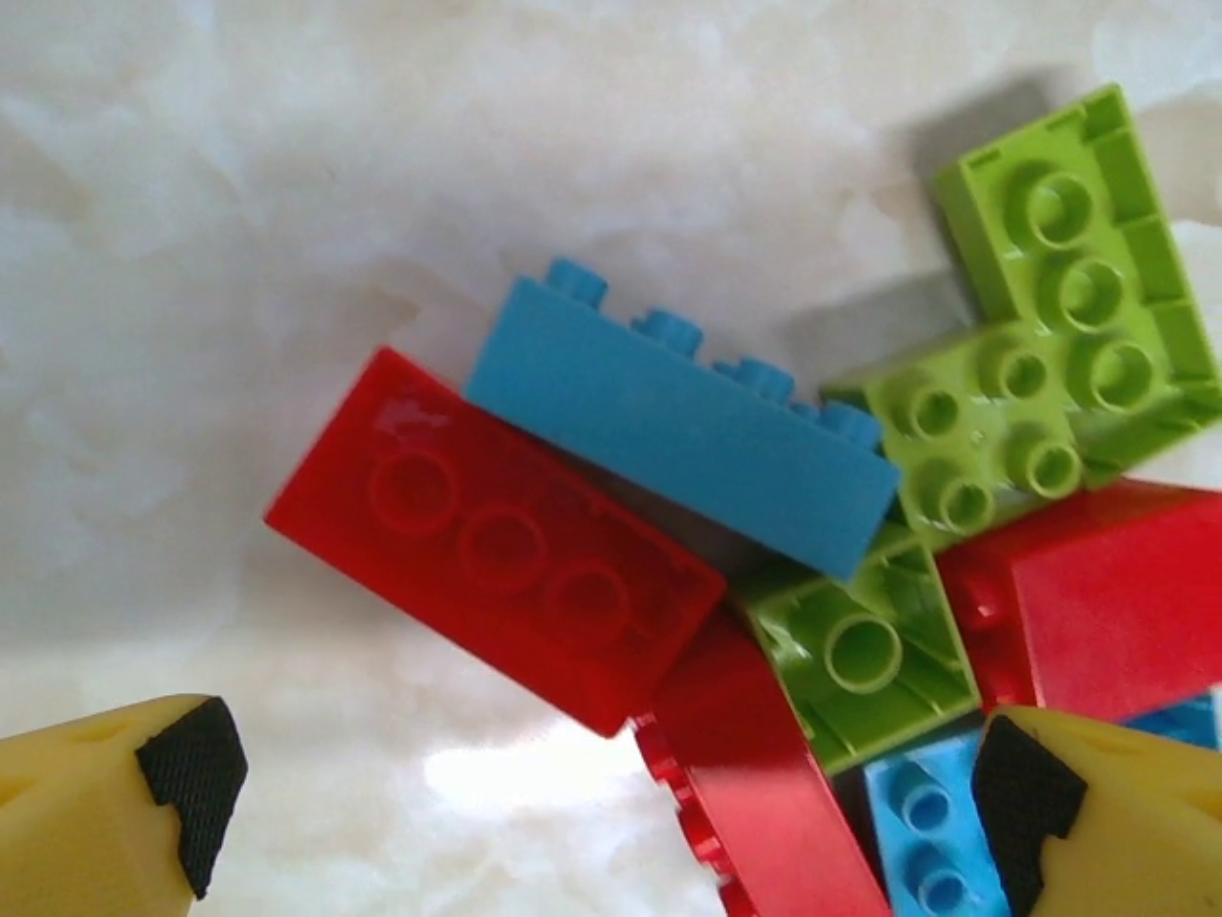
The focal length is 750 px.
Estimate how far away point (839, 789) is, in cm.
13.9
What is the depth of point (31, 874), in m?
0.063
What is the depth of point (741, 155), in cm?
13.5
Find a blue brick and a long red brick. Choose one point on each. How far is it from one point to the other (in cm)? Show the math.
Blue brick: pixel (678, 411), depth ≈ 10.6 cm
Long red brick: pixel (497, 545), depth ≈ 11.6 cm
Difference in the image plane ≈ 3.4 cm
Depth difference = 11.6 − 10.6 = 1.0 cm
Straight-line distance = √(difference in the image plane² + depth difference²) = √(3.4² + 1.0²) = 3.5 cm
